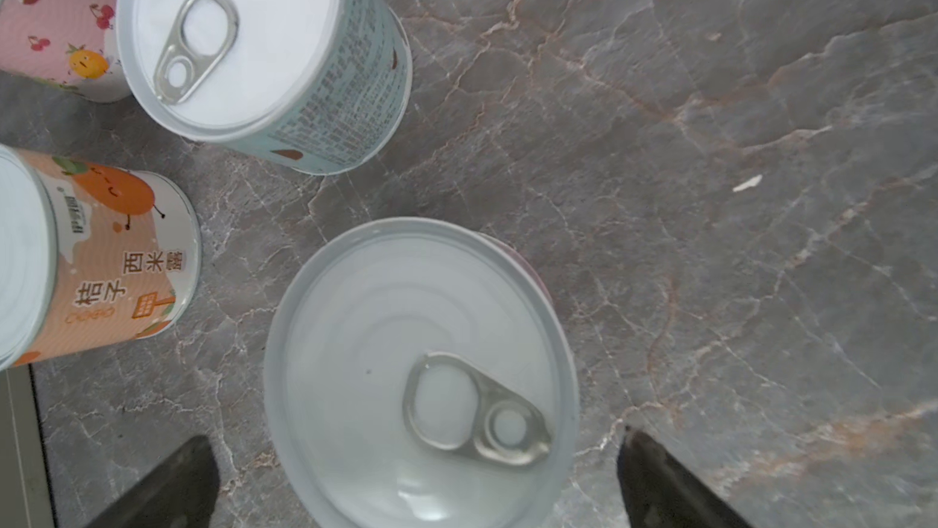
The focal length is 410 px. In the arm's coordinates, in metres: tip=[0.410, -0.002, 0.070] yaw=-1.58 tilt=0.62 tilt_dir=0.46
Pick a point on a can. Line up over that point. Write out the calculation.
Can: at (418, 382)
Where the gripper would land: (413, 459)
Gap right in the picture: about 0.002 m
Gap up in the picture: about 0.016 m
Picture right, in the arm's axes = (cos(yaw), sin(yaw)) = (cos(-1.58), sin(-1.58)) = (-0.009, -1.000)
Picture up, in the arm's axes = (-sin(yaw), cos(yaw)) = (1.000, -0.009)
Move = gap right * picture right + gap up * picture up = 0.002 * (-0.009, -1.000) + 0.016 * (1.000, -0.009) = (0.016, -0.002) m
Target = tip + move = (0.410, -0.002) + (0.016, -0.002) = (0.426, -0.004) m
Length of the move = sqrt(0.016^2 + (-0.002)^2) = 0.016 m
Lined up to begin with (within 0.02 m)? 0.016 < 0.02, so yes
